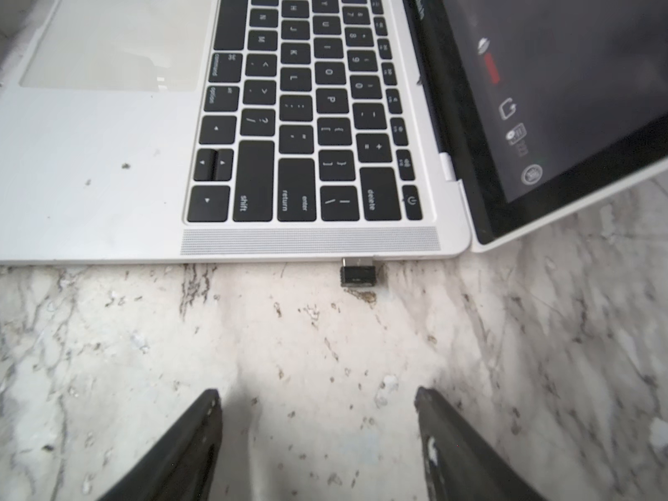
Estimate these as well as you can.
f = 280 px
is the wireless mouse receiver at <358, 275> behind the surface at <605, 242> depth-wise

No.

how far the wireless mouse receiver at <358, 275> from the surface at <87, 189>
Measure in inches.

Around 4.6 in.

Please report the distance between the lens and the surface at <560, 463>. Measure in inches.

Around 4.1 in.

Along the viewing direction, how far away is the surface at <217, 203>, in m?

Around 0.116 m.

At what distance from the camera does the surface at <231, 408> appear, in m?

Around 0.096 m.

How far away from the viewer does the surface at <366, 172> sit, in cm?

Around 13.0 cm.

